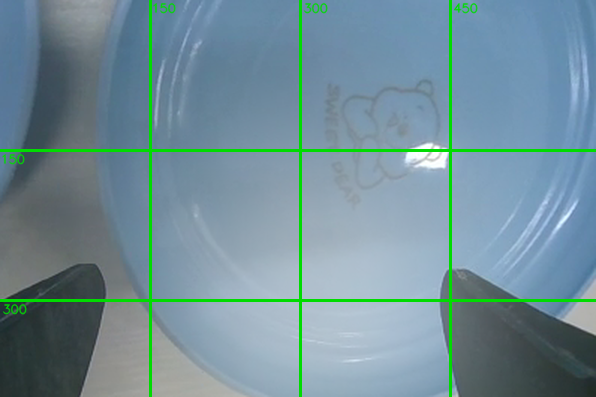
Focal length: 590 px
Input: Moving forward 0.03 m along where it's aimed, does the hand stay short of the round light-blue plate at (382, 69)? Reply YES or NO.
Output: YES
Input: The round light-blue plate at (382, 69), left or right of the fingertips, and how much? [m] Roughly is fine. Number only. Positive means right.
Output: 0.03
